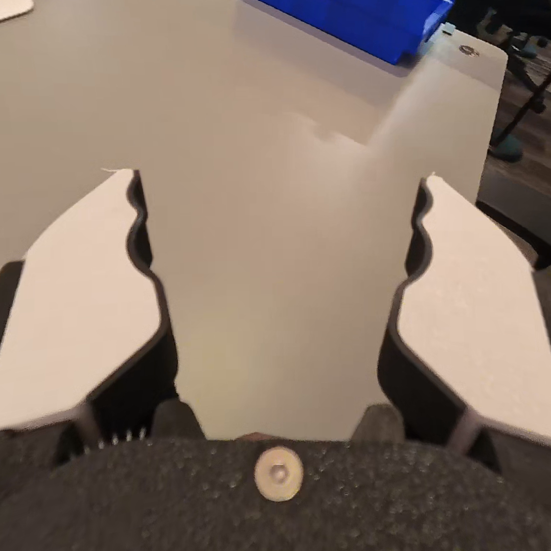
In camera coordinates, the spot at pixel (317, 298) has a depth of 0.291 m.
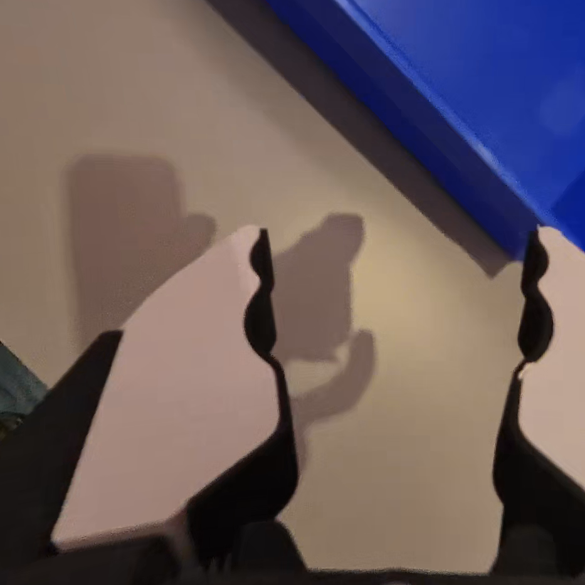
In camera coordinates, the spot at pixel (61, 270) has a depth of 0.270 m.
